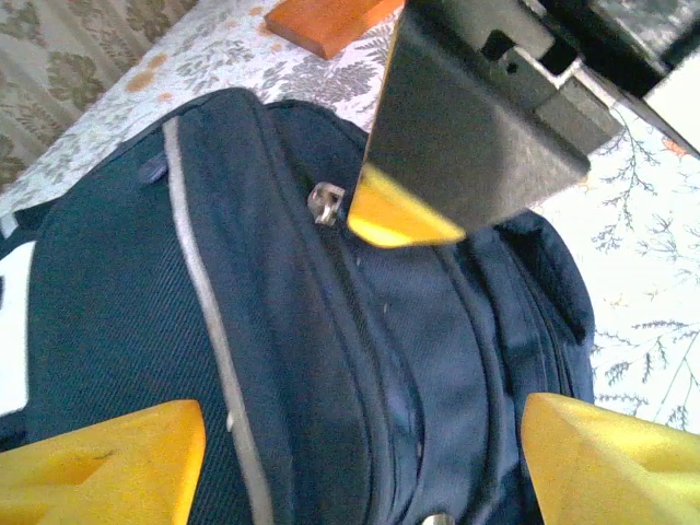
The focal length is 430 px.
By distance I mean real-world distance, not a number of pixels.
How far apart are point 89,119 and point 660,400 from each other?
613mm

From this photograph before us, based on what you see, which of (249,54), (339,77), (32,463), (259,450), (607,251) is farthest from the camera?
(249,54)

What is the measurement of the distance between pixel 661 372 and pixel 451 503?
149mm

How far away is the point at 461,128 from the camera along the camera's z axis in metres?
0.103

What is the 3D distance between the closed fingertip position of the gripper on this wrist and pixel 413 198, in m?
0.058

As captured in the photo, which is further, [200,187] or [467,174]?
[200,187]

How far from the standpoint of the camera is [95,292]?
195 mm

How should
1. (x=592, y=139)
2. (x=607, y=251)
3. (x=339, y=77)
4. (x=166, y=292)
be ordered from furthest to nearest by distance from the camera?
(x=339, y=77) → (x=607, y=251) → (x=166, y=292) → (x=592, y=139)

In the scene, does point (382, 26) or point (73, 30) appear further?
point (73, 30)

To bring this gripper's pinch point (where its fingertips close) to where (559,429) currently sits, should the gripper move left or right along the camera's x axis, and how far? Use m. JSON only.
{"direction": "right", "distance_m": 0.035}

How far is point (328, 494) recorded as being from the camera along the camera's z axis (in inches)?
4.94

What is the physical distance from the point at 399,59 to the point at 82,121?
0.554 metres

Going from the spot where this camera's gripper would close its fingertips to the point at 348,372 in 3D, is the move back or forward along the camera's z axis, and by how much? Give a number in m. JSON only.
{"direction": "forward", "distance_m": 0.036}

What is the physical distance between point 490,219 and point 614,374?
16.3 cm

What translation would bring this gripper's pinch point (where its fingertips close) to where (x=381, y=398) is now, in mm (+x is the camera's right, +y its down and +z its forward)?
(7, 7, 35)

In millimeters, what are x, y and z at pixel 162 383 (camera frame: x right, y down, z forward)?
(-73, 46, 162)

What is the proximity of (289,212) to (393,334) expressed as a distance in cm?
5.8

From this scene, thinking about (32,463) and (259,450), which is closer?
(32,463)

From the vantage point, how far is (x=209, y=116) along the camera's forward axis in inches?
8.34

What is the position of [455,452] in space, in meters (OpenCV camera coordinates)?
(0.035, 0.064, 0.144)

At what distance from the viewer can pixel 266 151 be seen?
0.177 meters

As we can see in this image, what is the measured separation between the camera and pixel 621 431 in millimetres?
72

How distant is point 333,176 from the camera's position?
0.181 meters

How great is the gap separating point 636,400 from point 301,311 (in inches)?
7.27

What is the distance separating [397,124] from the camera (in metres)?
0.104

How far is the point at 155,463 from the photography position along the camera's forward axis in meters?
0.073

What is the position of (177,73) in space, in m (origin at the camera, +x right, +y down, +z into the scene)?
(-0.214, -0.230, 0.514)
